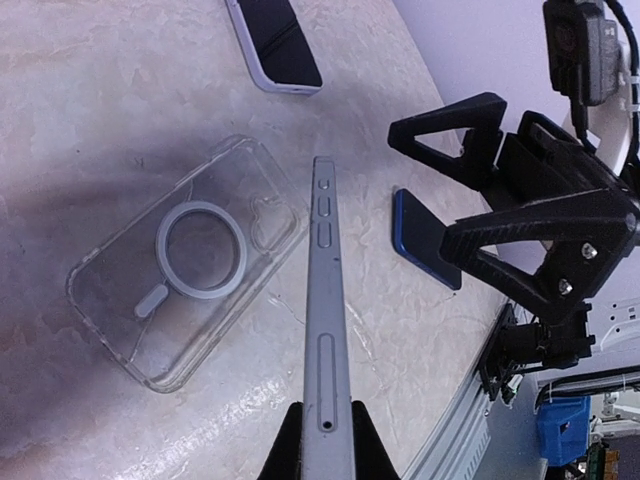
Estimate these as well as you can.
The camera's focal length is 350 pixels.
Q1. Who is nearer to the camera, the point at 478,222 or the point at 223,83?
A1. point at 478,222

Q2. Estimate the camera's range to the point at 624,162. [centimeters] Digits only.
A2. 13.2

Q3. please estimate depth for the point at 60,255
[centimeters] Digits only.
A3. 13.1

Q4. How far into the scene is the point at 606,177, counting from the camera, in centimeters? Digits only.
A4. 12.6

